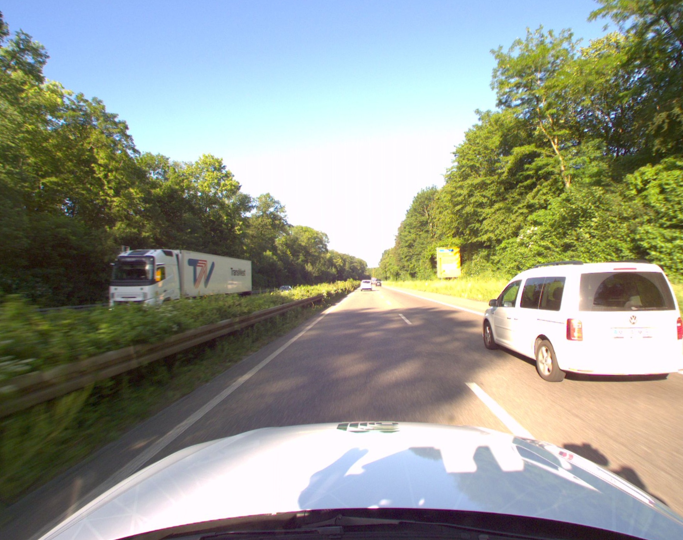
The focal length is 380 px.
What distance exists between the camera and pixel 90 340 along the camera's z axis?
4290 millimetres

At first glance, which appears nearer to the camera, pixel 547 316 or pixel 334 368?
pixel 547 316

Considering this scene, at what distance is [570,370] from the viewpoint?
491 cm

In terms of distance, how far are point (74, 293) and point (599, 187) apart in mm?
33788

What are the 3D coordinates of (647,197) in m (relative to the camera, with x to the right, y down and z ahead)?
(13.98, -3.27, 16.41)

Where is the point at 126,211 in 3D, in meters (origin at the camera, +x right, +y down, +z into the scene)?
(-21.70, -5.81, 39.77)

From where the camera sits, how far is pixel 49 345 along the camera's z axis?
3.72 meters

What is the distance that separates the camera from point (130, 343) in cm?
495

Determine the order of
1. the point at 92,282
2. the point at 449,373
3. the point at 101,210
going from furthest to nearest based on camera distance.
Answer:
the point at 101,210
the point at 92,282
the point at 449,373

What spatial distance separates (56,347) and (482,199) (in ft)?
118

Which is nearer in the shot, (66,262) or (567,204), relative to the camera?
(567,204)

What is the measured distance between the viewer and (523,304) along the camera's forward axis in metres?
6.65

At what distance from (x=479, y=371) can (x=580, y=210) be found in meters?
18.1

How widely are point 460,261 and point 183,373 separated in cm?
4848

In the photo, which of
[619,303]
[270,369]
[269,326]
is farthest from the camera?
[269,326]

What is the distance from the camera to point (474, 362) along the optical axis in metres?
6.97

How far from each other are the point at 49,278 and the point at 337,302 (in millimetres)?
18334

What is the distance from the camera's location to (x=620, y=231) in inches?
686

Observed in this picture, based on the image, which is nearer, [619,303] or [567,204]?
[619,303]

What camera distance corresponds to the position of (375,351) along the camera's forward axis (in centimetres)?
829

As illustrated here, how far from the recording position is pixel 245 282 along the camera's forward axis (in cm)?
3473

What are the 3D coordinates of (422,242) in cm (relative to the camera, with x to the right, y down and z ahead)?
(1714, -570, 7800)

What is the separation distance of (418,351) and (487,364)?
1812 millimetres
